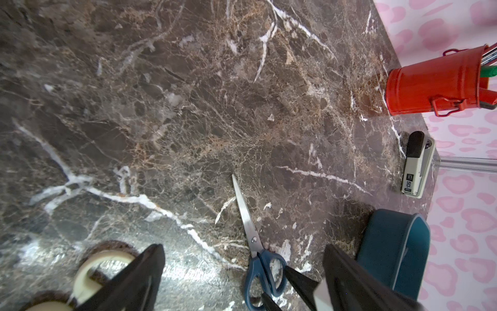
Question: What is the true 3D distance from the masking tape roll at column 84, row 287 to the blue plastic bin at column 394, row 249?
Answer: 415 mm

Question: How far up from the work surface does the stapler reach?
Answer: 30 mm

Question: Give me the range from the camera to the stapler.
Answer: 414 mm

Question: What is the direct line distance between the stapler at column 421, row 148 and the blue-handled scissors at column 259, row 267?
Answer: 475 mm

